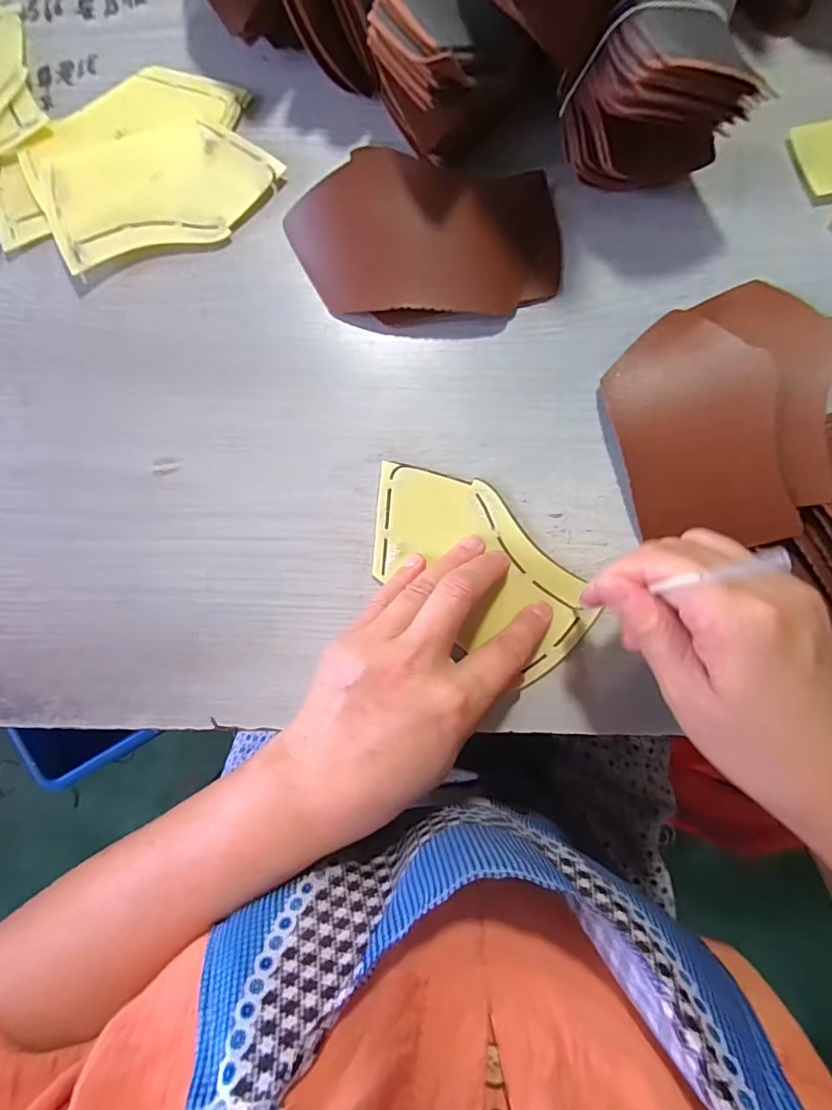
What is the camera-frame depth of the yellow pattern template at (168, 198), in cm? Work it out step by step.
Opposite edges: (46, 220), (284, 166)
Real size across the view: about 14.8 cm
Size in the image = sqrt((284 - 46)^2 + (220 - 166)^2) = 244 px
Focal length: about 480 px
Distance from the camera = focal length * real size / size in the image = 480 * 14.8 / 244 = 29.1 cm
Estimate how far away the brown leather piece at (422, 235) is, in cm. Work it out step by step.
Opposite edges: (286, 235), (561, 235)
Real size across the view: about 16.1 cm
Size in the image = 561 - 286 = 275 px
Distance from the camera = focal length * real size / size in the image = 480 * 16.1 / 275 = 28.1 cm
